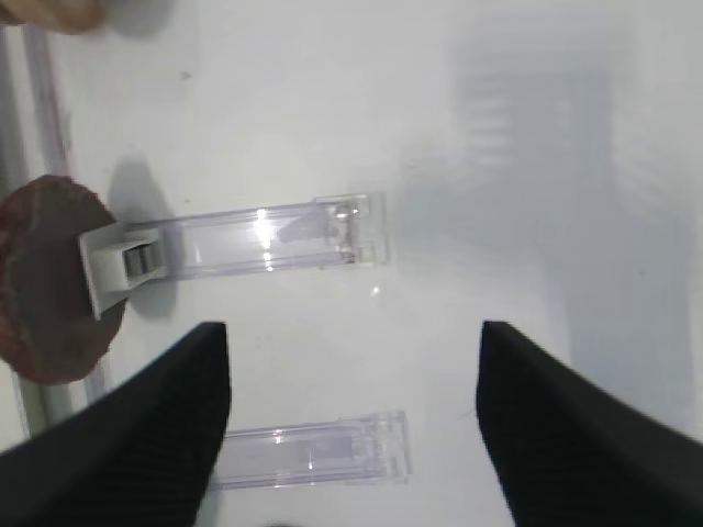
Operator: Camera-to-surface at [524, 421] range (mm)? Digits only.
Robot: 95
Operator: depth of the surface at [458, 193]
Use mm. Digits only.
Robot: 278
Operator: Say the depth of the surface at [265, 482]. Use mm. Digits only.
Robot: 314
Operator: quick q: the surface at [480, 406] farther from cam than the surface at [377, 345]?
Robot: nope
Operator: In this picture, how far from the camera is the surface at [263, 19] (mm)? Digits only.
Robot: 267
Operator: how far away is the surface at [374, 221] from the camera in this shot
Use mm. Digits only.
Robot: 283
